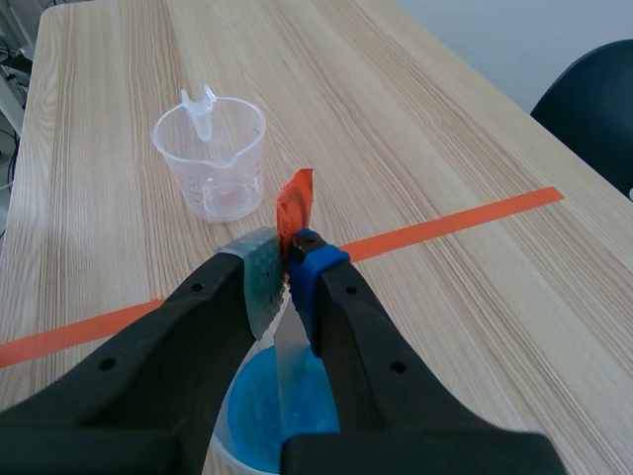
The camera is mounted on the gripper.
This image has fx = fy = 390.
Operator: What's the depth to the surface at (266, 85)?
Robot: Estimated at 51.8 cm.
Operator: Quick check: how far is the surface at (240, 319) from the blue solution at pixel (259, 416)? (Use 'absent' if it's out of view.)
Robot: 17.1 cm
Operator: Depth estimate for the surface at (83, 323), please.
Robot: 30.6 cm.
